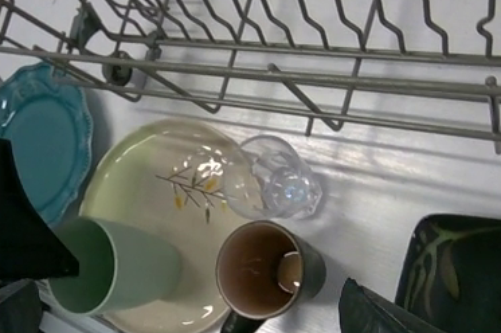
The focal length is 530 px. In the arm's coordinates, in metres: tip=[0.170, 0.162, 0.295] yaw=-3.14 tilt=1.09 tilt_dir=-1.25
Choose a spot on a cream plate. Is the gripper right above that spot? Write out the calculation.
Cream plate: pixel (157, 181)
Going straight down, the gripper lands at: (402, 296)
Offset right in the image ≈ -0.223 m
Offset up in the image ≈ 0.110 m
Image right, in the arm's axes = (cos(yaw), sin(yaw)) = (cos(-3.14), sin(-3.14)) = (-1.000, -0.002)
Image up, in the arm's axes = (-sin(yaw), cos(yaw)) = (0.002, -1.000)
Move = offset right × image right + offset up × image up = -0.223 × (-1.000, -0.002) + 0.110 × (0.002, -1.000) = (0.223, -0.110) m
New position = tip + move = (0.170, 0.162) + (0.223, -0.110) = (0.393, 0.052) m
Distance to move = √(0.223² + (-0.110)²) = 0.249 m
Lined up (within 0.02 m)? 0.249 ≥ 0.02, so no
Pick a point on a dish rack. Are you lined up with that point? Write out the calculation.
Dish rack: pixel (255, 11)
Going straight down, the gripper lands at: (402, 296)
Offset right in the image ≈ -0.119 m
Offset up in the image ≈ 0.261 m
Image right, in the arm's axes = (cos(yaw), sin(yaw)) = (cos(-3.14), sin(-3.14)) = (-1.000, -0.002)
Image up, in the arm's axes = (-sin(yaw), cos(yaw)) = (0.002, -1.000)
Move = offset right × image right + offset up × image up = -0.119 × (-1.000, -0.002) + 0.261 × (0.002, -1.000) = (0.120, -0.261) m
New position = tip + move = (0.170, 0.162) + (0.120, -0.261) = (0.290, -0.099) m
Distance to move = √(0.120² + (-0.261)²) = 0.287 m
Lined up (within 0.02 m)? 0.287 ≥ 0.02, so no
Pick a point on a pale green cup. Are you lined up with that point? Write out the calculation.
Pale green cup: pixel (128, 266)
Going straight down, the gripper lands at: (402, 296)
Offset right in the image ≈ -0.179 m
Offset up in the image ≈ 0.022 m
Image right, in the arm's axes = (cos(yaw), sin(yaw)) = (cos(-3.14), sin(-3.14)) = (-1.000, -0.002)
Image up, in the arm's axes = (-sin(yaw), cos(yaw)) = (0.002, -1.000)
Move = offset right × image right + offset up × image up = -0.179 × (-1.000, -0.002) + 0.022 × (0.002, -1.000) = (0.179, -0.022) m
New position = tip + move = (0.170, 0.162) + (0.179, -0.022) = (0.349, 0.140) m
Distance to move = √(0.179² + (-0.022)²) = 0.180 m
Lined up (within 0.02 m)? 0.180 ≥ 0.02, so no
